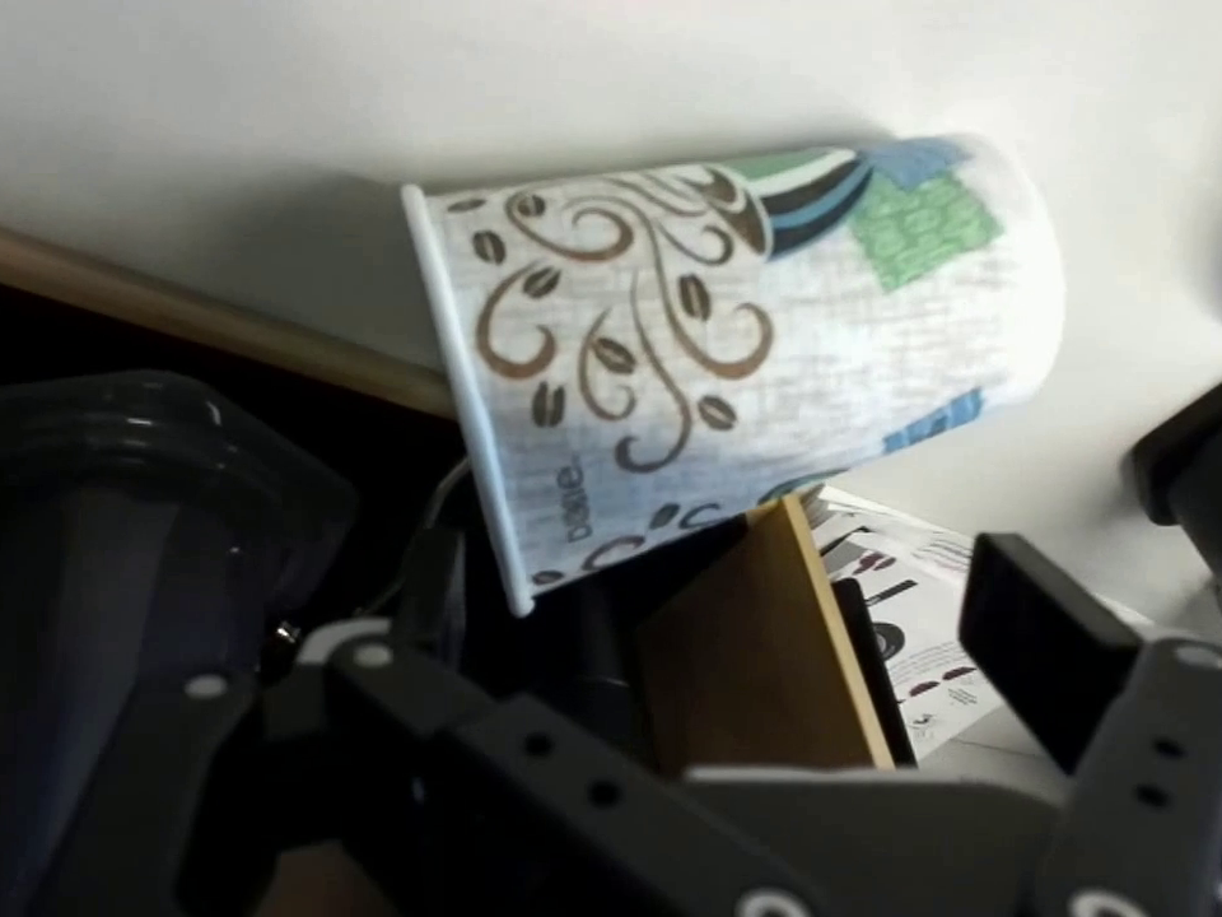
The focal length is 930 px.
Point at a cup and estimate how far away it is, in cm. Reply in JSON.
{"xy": [731, 344], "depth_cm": 16.2}
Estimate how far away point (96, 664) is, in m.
0.178
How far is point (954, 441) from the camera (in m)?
0.293
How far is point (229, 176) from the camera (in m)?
0.197
